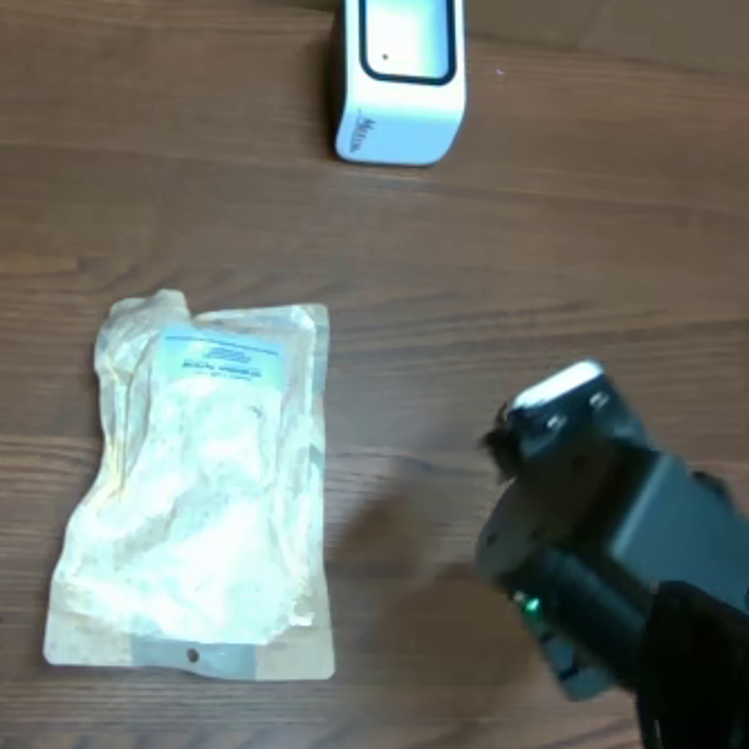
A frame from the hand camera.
The pale pouch is to the right of the end effector, true?
a. No
b. Yes
a
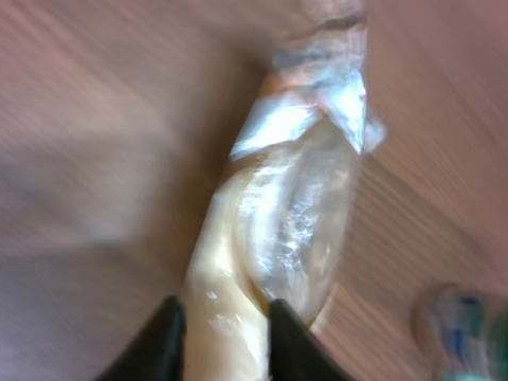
The green-lidded jar is to the right of the end effector, true?
a. No
b. Yes
b
